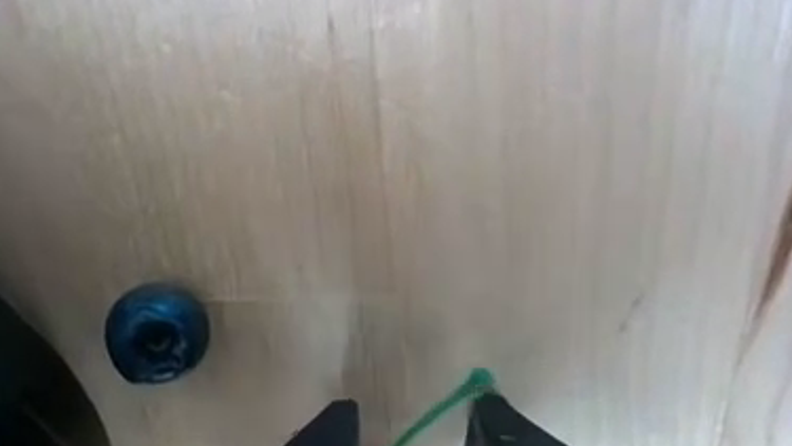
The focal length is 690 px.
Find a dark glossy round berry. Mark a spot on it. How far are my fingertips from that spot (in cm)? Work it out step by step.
Where the fingertips would meet: pixel (401, 435), depth ~ 11.0 cm
Dark glossy round berry: pixel (155, 320), depth ~ 9.9 cm
Forward = object depth - fingertip depth = 9.9 - 11.0 = -1.1 cm
Right of the fingertips ~ -3.7 cm
Down from the fingertips ~ -1.8 cm
Total distance = sqrt(forward**2 + right**2 + down**2) = sqrt((-1.1)**2 + (-3.7)**2 + (-1.8)**2) = 4.3 cm
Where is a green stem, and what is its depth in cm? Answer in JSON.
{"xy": [480, 383], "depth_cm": 10.1}
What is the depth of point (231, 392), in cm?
11.2
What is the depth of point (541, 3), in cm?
7.5
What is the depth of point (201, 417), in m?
0.12
